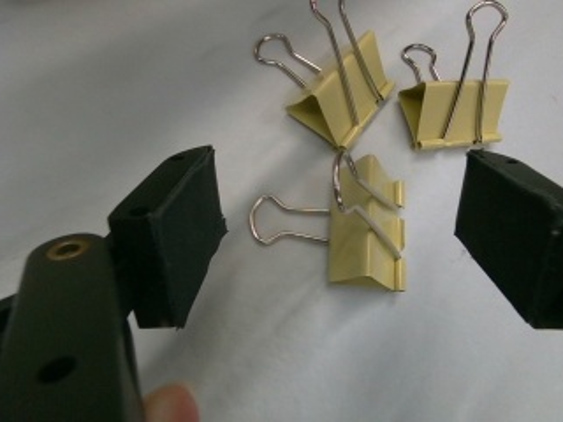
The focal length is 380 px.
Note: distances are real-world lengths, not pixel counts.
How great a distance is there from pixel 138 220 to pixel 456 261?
0.118 m

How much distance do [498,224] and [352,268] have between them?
4.5cm

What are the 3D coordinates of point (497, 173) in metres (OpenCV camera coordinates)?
(0.053, -0.009, 0.089)

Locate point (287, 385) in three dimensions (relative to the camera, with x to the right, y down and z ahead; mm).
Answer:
(2, 54, 118)

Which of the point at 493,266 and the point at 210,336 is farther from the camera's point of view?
the point at 210,336

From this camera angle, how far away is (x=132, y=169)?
132mm

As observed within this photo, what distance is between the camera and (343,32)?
17.0cm

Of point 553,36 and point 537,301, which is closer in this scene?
point 537,301

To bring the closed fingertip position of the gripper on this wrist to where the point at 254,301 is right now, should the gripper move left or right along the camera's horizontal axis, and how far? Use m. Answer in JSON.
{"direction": "left", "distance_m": 0.023}

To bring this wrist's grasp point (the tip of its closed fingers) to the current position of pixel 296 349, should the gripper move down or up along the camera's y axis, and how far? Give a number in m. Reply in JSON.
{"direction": "down", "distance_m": 0.049}

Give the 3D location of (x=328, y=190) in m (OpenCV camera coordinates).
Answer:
(0.018, -0.008, 0.143)

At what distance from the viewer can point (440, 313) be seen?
13.4cm

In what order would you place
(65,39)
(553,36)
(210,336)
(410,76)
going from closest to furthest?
1. (210,336)
2. (65,39)
3. (410,76)
4. (553,36)

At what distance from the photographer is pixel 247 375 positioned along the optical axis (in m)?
0.117

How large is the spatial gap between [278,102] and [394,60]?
0.062 m

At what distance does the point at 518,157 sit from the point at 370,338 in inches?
4.38

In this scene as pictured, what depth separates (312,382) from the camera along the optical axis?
0.119 meters

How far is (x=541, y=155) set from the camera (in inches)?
6.66

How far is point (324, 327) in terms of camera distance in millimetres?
126

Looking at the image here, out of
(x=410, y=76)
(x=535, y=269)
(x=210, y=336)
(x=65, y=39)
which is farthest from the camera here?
(x=410, y=76)

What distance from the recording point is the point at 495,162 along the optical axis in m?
0.094

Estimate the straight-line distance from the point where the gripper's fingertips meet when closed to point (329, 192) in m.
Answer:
0.036

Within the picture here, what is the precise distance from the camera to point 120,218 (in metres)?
0.076

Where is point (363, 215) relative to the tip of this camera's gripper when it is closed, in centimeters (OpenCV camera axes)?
(1.2, 0.6, 1.3)

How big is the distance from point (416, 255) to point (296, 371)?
61mm

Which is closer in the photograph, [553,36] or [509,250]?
[509,250]
